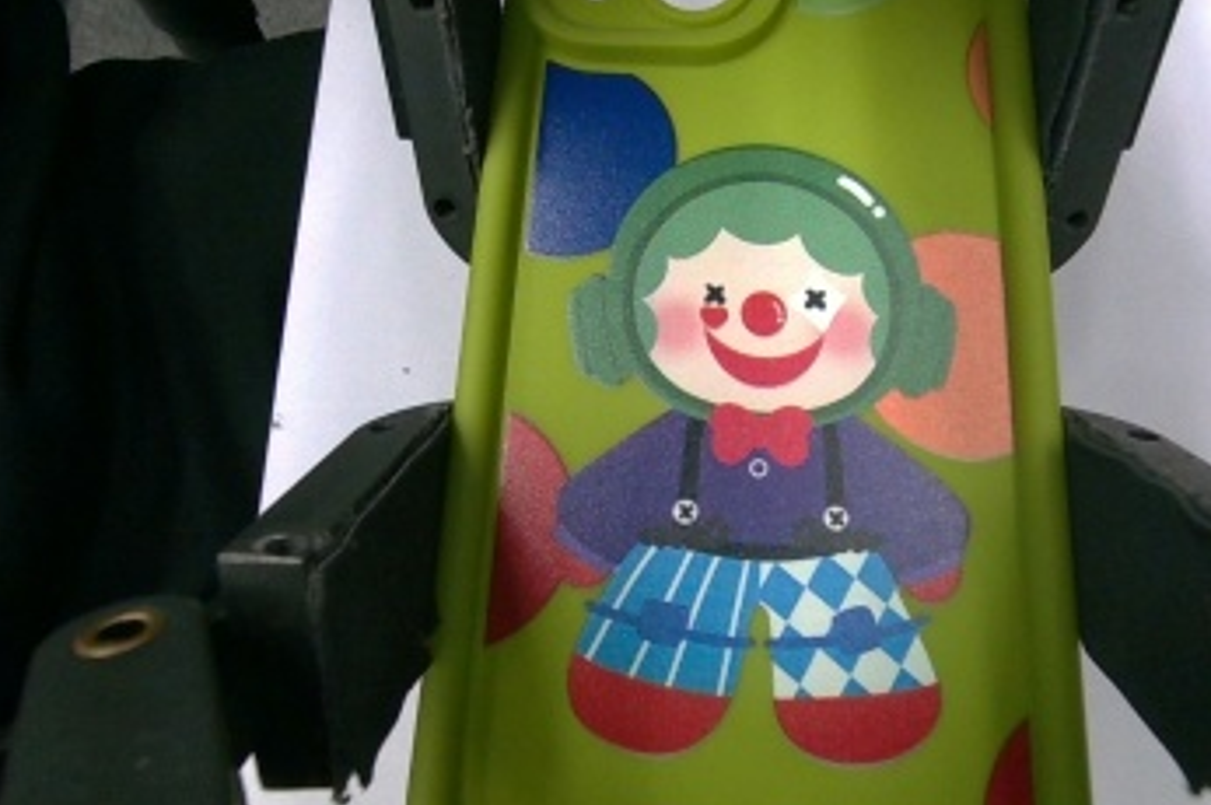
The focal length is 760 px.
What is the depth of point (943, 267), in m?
0.084
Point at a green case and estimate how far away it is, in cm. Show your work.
Location: (757, 593)
Edge pixels: (460, 388), (1055, 388)
Size in pixels = 1055 - 460 = 595 px
Physical size ≈ 6.2 cm
Distance = focal length * physical size / size in pixels = 760 * 6.2 / 595 = 7.9 cm
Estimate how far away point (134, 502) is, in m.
0.275
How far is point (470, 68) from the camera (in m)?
0.084
